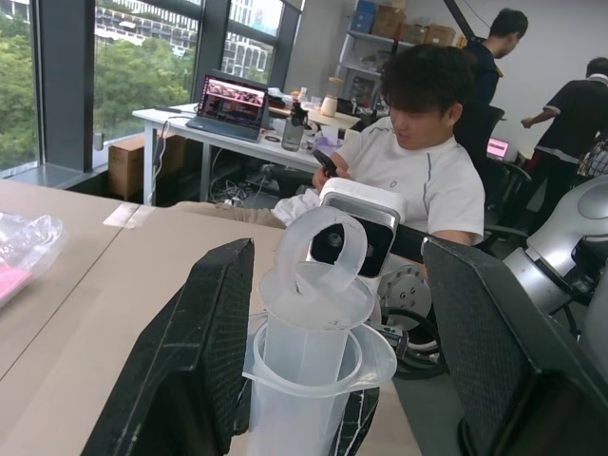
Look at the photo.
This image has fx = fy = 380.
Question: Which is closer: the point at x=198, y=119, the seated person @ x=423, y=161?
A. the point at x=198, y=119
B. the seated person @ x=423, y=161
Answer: B

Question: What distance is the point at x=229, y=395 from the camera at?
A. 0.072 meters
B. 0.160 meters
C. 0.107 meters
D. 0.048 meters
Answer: A

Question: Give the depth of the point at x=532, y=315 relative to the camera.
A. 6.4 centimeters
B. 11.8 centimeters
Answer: A

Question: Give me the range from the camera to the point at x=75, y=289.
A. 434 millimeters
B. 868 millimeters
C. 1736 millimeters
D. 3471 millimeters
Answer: A

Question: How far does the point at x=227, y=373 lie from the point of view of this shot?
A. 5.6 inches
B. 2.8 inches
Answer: B

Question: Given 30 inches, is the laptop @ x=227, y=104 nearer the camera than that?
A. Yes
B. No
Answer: B

